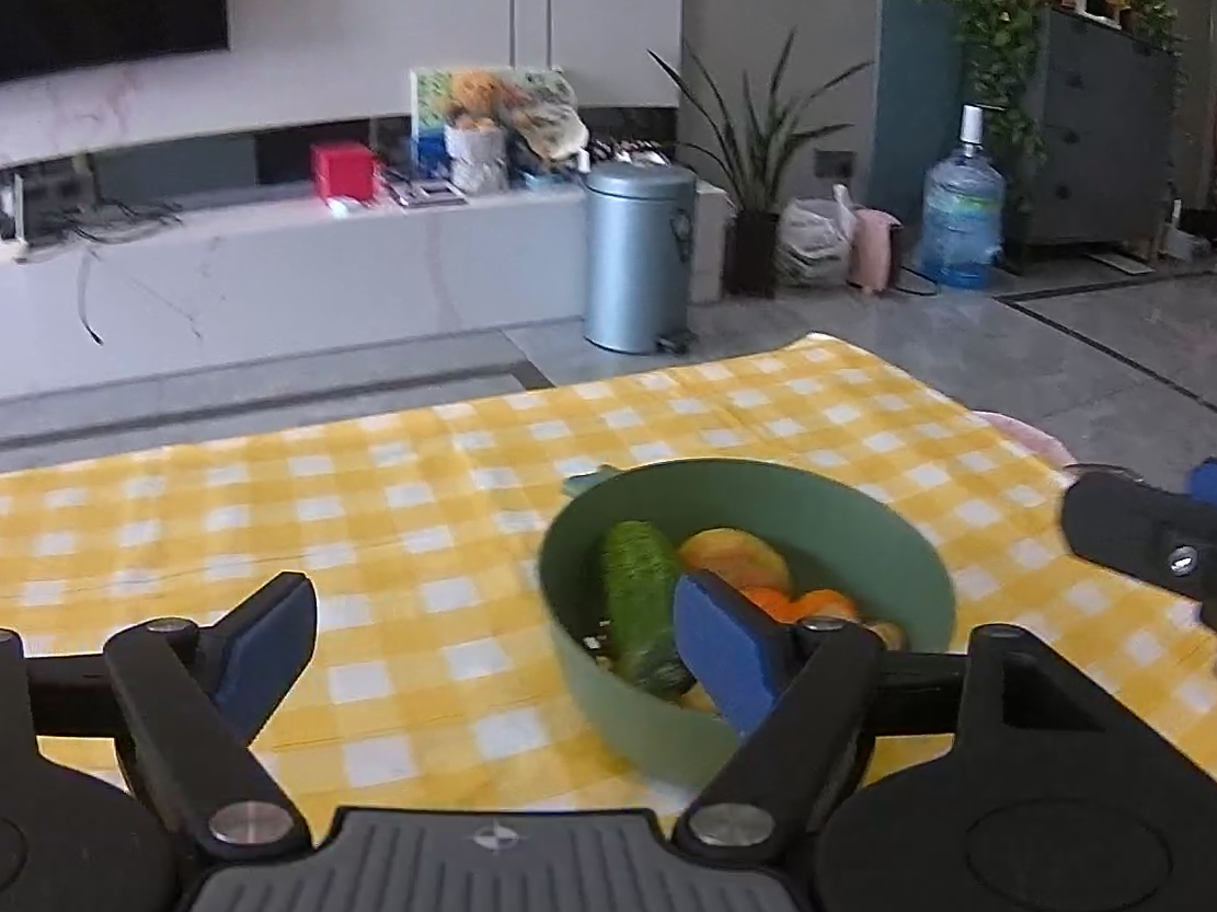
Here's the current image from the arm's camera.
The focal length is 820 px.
If the left half of the photo were blacked out, could you still see the part of the green bowl at pixel column 875, row 527? -> yes
If the camera panned left, would the green bowl at pixel column 875, row 527's distance from the centre of the view grow? -> yes
Does hugging the right side of the frame give more or less clearance from the yellow checked cloth at pixel column 163, row 527 than hugging the left side? -> more
